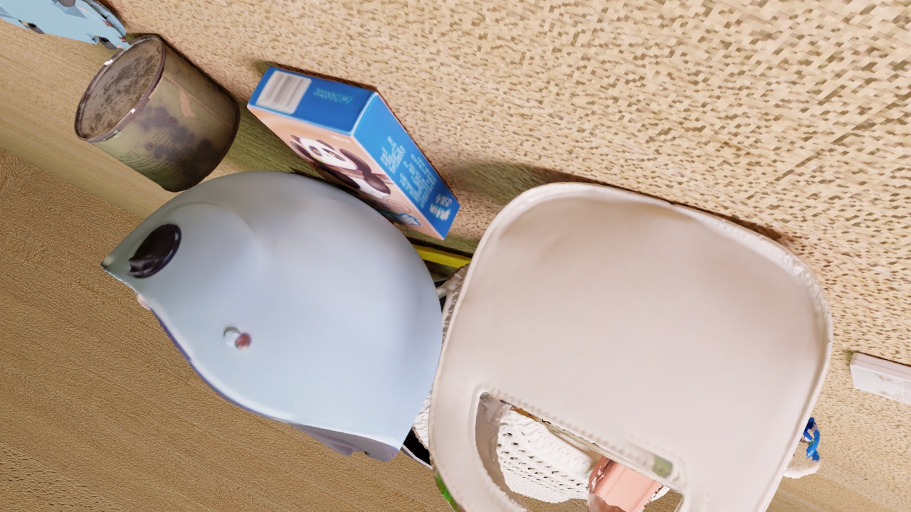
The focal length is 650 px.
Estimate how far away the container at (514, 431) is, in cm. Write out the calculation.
Edges: (434, 283), (641, 511)
Real span ≈ 26.7 cm
Apparent span = √((641 - 434)² + (511 - 283)²) = 308 px
Distance = focal length · real span / apparent span = 650 · 26.7 / 308 = 56.3 cm
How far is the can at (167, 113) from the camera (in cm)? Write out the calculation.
Edges: (97, 72), (223, 157)
Real span ≈ 11.3 cm
Apparent span = √((223 - 97)² + (157 - 72)²) = 152 px
Distance = focal length · real span / apparent span = 650 · 11.3 / 152 = 48.3 cm
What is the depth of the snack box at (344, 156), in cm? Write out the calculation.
Edges: (258, 82), (458, 210)
Real span ≈ 16.3 cm
Apparent span = √((458 - 258)² + (210 - 82)²) = 237 px
Distance = focal length · real span / apparent span = 650 · 16.3 / 237 = 44.7 cm
